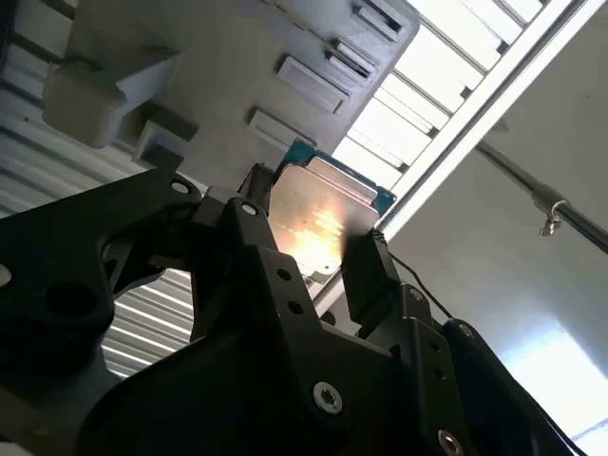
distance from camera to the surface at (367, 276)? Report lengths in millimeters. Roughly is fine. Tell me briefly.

Maybe 131 millimetres.

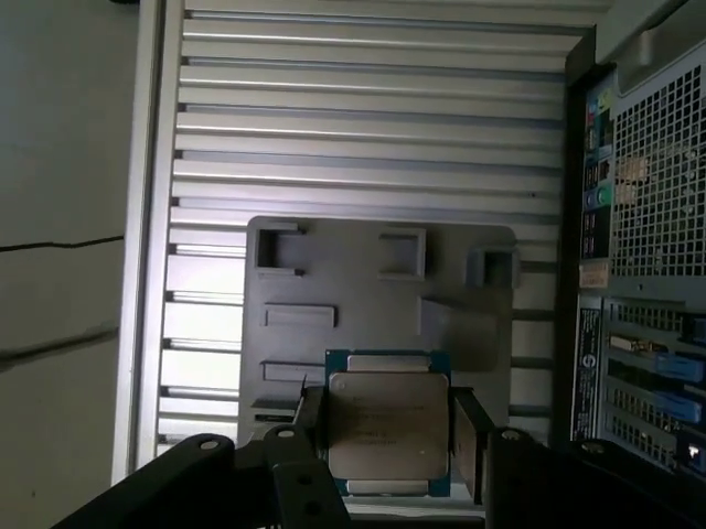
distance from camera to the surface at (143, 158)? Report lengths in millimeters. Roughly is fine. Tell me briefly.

Maybe 363 millimetres.

